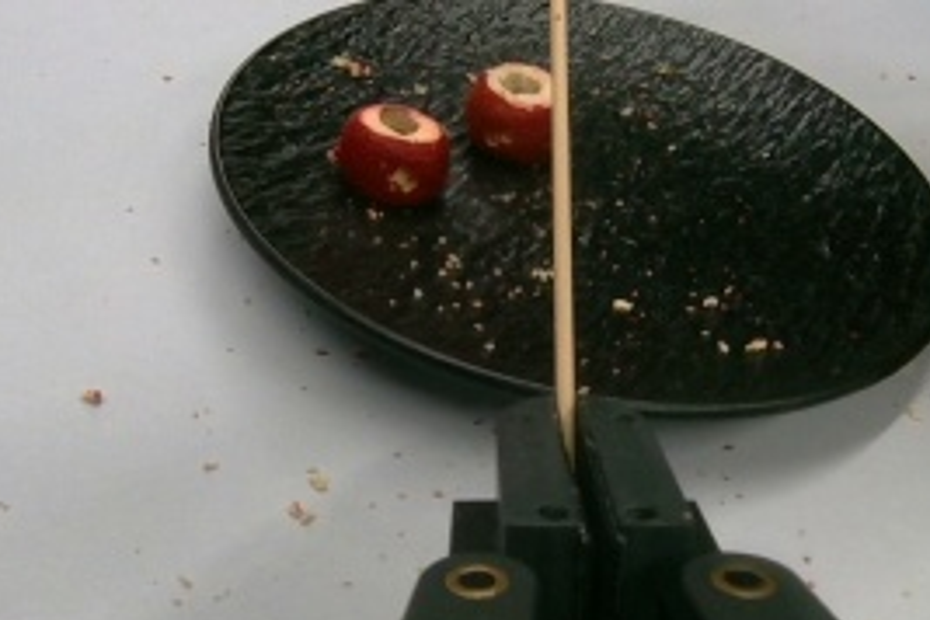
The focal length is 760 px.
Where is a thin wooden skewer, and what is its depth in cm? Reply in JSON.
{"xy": [566, 430], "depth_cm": 10.0}
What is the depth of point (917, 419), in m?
0.192
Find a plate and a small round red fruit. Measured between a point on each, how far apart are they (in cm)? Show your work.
Plate: at (768, 266), depth: about 21.0 cm
Small round red fruit: at (391, 151), depth: about 19.2 cm
Gap across the image: about 10.5 cm
Depth gap = 21.0 - 19.2 = 1.8 cm
Straight-line distance = sqrt(gap across the image^2 + depth gap^2) = sqrt(10.5^2 + 1.8^2) = 10.7 cm
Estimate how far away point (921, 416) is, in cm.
19.3
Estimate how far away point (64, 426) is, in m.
0.157
